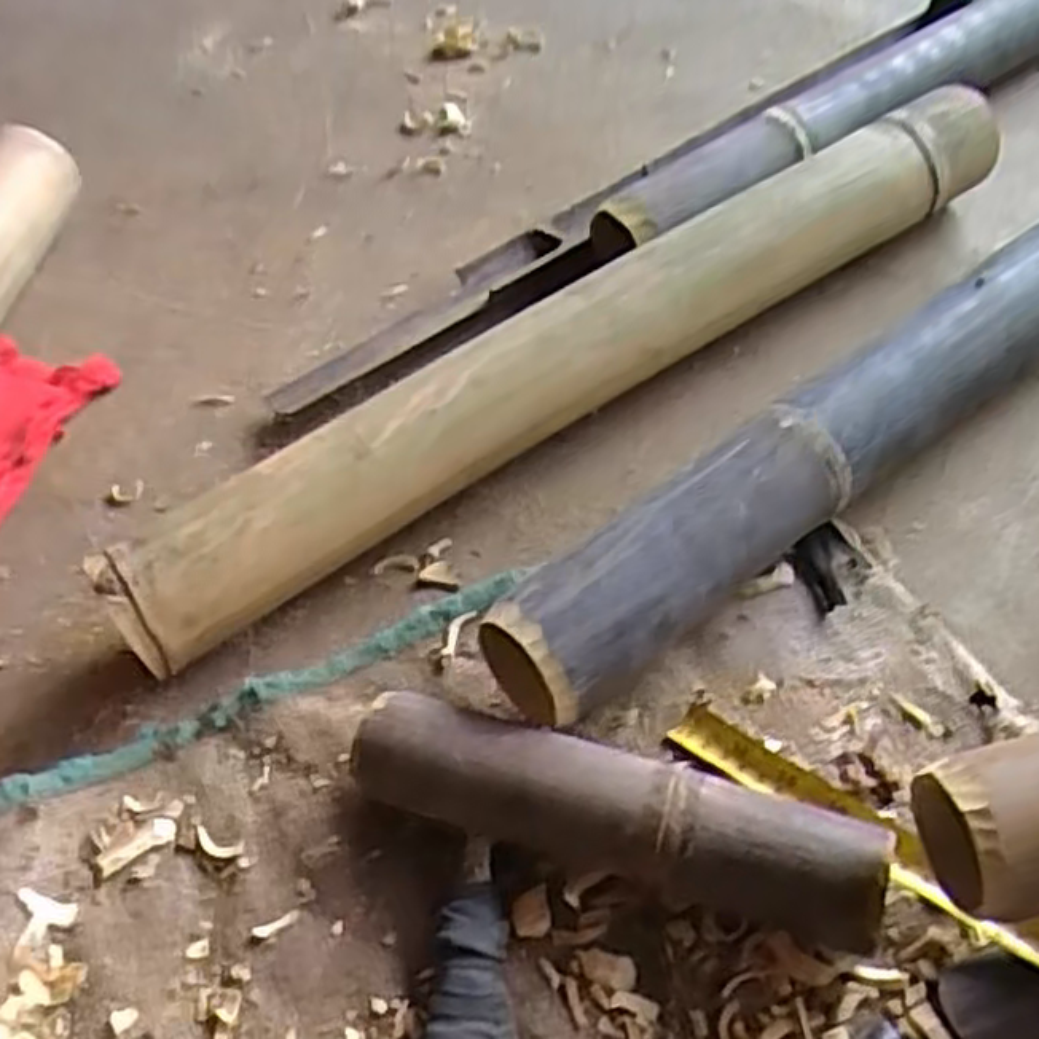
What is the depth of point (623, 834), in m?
0.453
